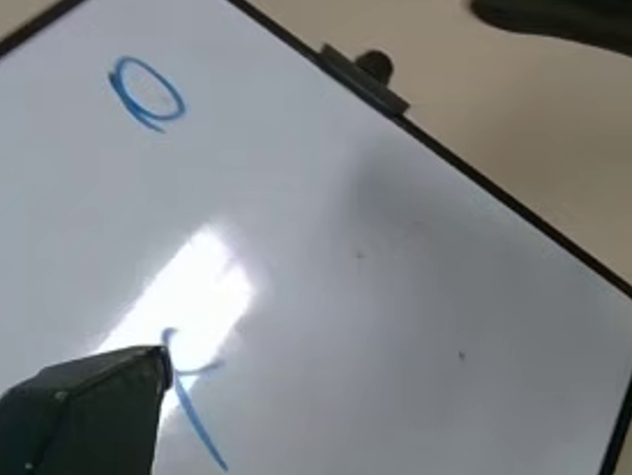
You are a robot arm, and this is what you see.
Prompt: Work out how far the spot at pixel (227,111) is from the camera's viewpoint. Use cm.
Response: ~26.0 cm

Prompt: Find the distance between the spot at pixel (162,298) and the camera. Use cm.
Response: ~21.8 cm

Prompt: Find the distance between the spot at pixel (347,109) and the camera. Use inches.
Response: ~11.0 in

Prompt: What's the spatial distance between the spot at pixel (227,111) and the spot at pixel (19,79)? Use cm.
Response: ~5.4 cm

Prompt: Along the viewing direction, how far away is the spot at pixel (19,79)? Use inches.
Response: ~9.4 in

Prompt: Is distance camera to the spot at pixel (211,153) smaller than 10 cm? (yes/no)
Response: no

